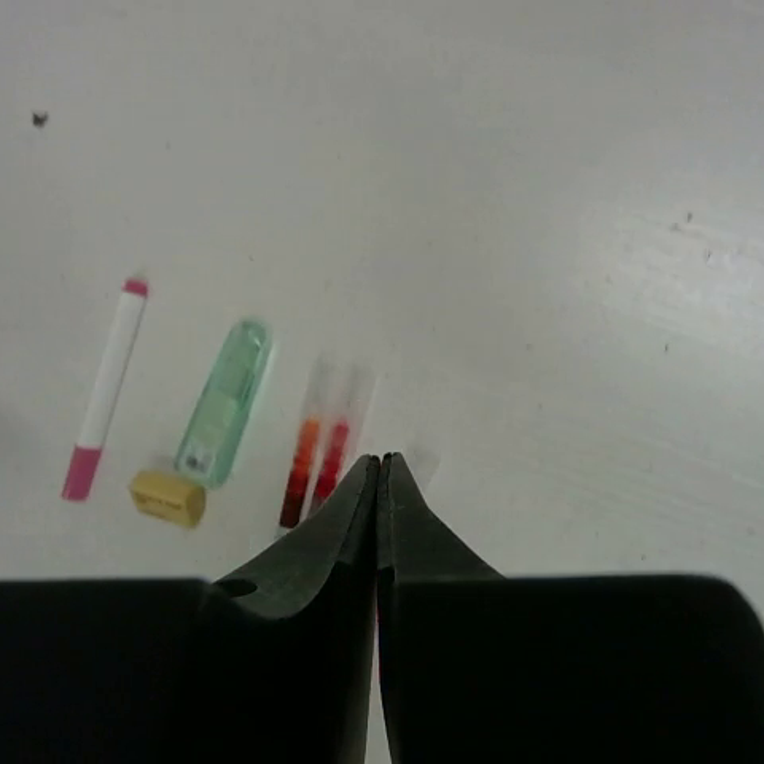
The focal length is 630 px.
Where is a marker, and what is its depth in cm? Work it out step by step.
Pixel: (88, 449)
Endpoints: (73, 500), (138, 277)
Size in pixels = sqrt((138 - 73)^2 + (500 - 277)^2) = 232 px
True size: about 12.5 cm
Depth = focal length * true size / size in pixels = 630 * 12.5 / 232 = 33.9 cm
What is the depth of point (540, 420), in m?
0.288
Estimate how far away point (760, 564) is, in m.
0.267
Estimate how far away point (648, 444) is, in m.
0.278
